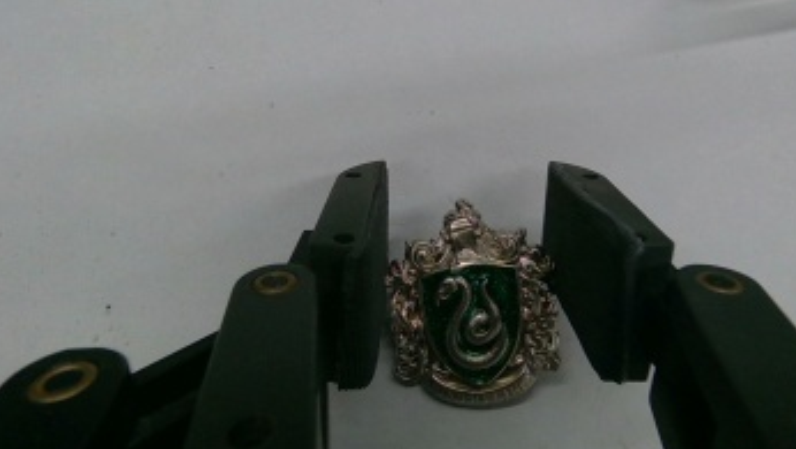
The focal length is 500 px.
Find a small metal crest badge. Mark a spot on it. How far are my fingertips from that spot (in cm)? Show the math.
Where the fingertips would meet: pixel (477, 229), depth ≈ 11.2 cm
Small metal crest badge: pixel (475, 305), depth ≈ 8.8 cm
Forward = object depth - fingertip depth = 8.8 - 11.2 = -2.4 cm
Right of the fingertips ≈ -0.3 cm
Down from the fingertips ≈ 1.2 cm
Straight-line distance = sqrt(forward^2 + right^2 + down^2) = sqrt((-2.4)^2 + (-0.3)^2 + 1.2^2) = 2.7 cm
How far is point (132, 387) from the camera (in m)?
0.060
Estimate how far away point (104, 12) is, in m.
0.131
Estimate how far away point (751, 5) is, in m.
0.143
